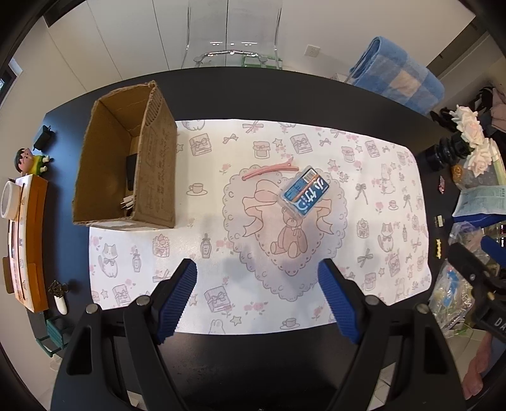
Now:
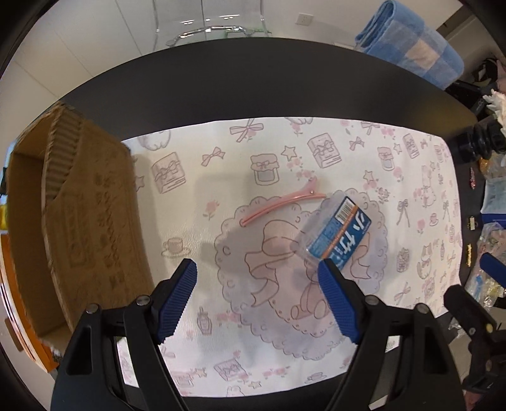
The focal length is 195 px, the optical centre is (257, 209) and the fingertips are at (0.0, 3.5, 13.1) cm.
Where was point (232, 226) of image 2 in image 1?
[237, 179]
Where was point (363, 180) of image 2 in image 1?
[328, 165]
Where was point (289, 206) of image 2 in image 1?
[274, 172]
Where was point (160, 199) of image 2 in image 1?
[193, 159]
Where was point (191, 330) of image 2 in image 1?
[194, 253]
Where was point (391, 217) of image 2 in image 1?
[350, 193]
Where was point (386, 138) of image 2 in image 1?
[350, 141]
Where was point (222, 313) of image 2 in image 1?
[221, 240]
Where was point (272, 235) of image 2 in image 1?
[261, 189]
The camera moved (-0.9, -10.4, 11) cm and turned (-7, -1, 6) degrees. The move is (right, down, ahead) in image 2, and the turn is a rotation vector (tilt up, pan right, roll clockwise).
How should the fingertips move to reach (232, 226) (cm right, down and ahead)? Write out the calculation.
Same point in image 1: (237, 179)
Lens distortion: small
Corrected for the turn = (237, 179) rotated by (7, 1, -6) degrees = (236, 156)
Shift in y = 156 - 226 = -70 px
Pixels from centre = 156 - 209 = -53 px
Depth = (focal length × move down - pixels from centre × move ahead) / shift = (195 × (-10.4) - (-53) × 11) / (-70) = (-2028 - (-583)) / (-70) = -1445 / (-70) = 20.6 cm
Right of the camera = (x - centre x) × depth / focal length = (232 - 257) × 20.6 / 195 = -2.6 cm
Down from the camera = (y - centre y) × depth / focal length = (226 - 209) × 20.6 / 195 = 1.8 cm
From the fingertips = (right, down, depth) - fingertips = (-2.6, 1.8, 20.6) - (0.0, 3.5, 13.1) = (-2.6, -1.7, 7.5) cm
Would closing now pinch that exact spot? no
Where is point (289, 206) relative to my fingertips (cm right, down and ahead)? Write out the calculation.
Same point in image 1: (274, 172)
Lens distortion: small
Corrected for the turn = (274, 172) rotated by (7, 1, -6) degrees = (273, 145)
Shift in y = 145 - 206 = -61 px
Pixels from centre = 145 - 209 = -64 px
Depth = (focal length × move down - pixels from centre × move ahead) / shift = (195 × (-10.4) - (-64) × 11) / (-61) = (-2028 - (-704)) / (-61) = -1324 / (-61) = 21.7 cm
Right of the camera = (x - centre x) × depth / focal length = (289 - 257) × 21.7 / 195 = 3.6 cm
Down from the camera = (y - centre y) × depth / focal length = (206 - 209) × 21.7 / 195 = -0.3 cm
From the fingertips = (right, down, depth) - fingertips = (3.6, -0.3, 21.7) - (0.0, 3.5, 13.1) = (3.6, -3.8, 8.6) cm
Would closing now pinch that exact spot? no
